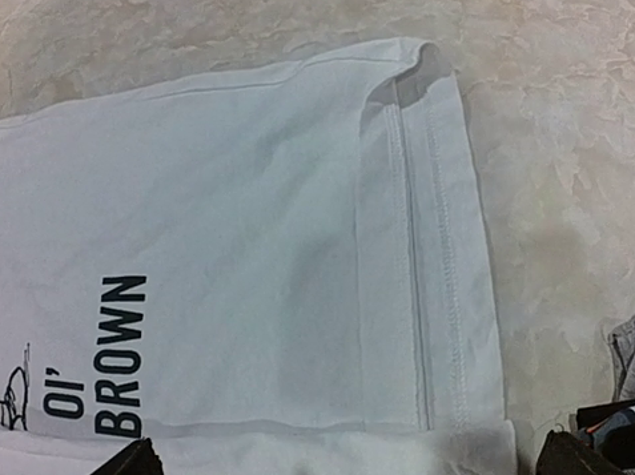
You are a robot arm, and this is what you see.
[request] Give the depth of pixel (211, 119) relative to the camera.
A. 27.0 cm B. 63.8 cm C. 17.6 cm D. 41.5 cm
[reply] A
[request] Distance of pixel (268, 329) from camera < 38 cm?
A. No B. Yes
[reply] B
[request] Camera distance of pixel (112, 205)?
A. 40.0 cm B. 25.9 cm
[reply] B
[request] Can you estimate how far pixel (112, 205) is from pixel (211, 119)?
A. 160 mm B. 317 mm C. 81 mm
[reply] C
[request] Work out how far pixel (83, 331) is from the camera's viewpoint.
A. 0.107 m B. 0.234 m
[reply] B
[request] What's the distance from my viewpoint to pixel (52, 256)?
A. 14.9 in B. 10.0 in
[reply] B
